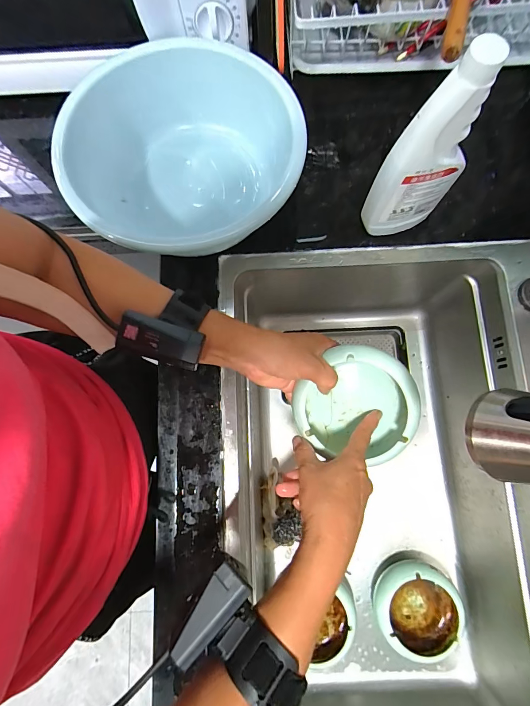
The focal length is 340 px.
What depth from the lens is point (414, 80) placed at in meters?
0.49

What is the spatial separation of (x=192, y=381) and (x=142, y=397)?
0.616ft

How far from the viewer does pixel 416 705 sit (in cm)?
50.6

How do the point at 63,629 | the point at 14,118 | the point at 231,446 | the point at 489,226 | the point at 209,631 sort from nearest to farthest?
the point at 209,631
the point at 63,629
the point at 231,446
the point at 489,226
the point at 14,118

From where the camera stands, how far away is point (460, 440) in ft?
1.84

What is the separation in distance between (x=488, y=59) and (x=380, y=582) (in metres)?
0.65

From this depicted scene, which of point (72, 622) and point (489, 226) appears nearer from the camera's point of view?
point (72, 622)

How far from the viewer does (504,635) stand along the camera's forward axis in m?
0.49

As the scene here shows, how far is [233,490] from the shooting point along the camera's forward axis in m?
0.41

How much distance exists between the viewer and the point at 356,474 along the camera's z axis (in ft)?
1.00

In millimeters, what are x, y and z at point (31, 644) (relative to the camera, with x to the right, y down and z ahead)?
(-165, 205, 237)

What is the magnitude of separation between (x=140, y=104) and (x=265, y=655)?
61.2cm

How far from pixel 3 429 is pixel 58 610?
6.86 inches

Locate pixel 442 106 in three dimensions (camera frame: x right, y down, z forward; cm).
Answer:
(15.5, -21.5, 29.5)

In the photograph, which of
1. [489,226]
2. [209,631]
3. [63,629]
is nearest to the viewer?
[209,631]

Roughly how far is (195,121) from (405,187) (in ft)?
1.03

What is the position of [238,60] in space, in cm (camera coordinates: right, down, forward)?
(-3.3, -36.2, 41.7)

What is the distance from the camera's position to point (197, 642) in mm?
236

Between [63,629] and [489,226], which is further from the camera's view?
[489,226]

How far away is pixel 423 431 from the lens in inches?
24.13

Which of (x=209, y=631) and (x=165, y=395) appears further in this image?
(x=165, y=395)

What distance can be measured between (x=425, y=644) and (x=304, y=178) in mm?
728

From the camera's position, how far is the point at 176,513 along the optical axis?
0.41 meters
